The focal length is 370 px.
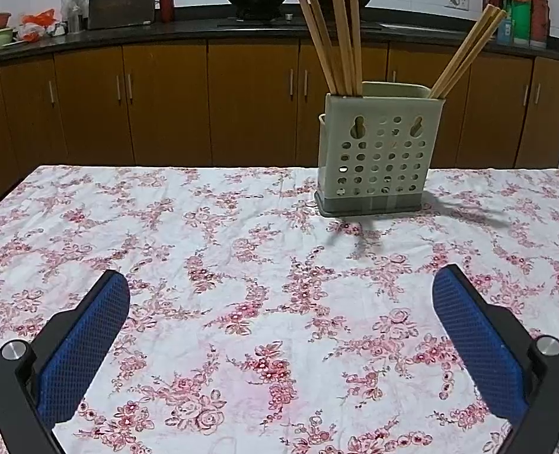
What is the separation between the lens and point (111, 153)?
1605 mm

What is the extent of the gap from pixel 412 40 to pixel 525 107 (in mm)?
742

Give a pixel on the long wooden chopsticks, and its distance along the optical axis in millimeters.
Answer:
(345, 35), 280 millimeters

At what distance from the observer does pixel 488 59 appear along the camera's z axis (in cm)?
136.3

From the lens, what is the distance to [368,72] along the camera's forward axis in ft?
4.640

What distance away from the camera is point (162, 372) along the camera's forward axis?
0.806 ft

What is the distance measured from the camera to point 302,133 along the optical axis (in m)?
1.570

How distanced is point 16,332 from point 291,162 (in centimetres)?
148.2

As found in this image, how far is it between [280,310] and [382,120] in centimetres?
21.9

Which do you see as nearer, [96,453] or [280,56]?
[96,453]

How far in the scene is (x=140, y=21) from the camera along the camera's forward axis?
1.684m

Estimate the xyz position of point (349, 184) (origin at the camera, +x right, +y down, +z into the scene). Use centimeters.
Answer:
(7.9, -4.8, 40.8)

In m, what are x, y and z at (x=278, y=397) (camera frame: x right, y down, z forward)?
(-0.001, 0.119, 0.235)

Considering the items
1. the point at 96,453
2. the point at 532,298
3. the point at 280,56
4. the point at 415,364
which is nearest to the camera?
the point at 96,453

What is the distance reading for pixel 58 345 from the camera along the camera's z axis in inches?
2.97

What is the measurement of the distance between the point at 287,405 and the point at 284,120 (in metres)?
1.429

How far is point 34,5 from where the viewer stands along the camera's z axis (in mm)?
1611
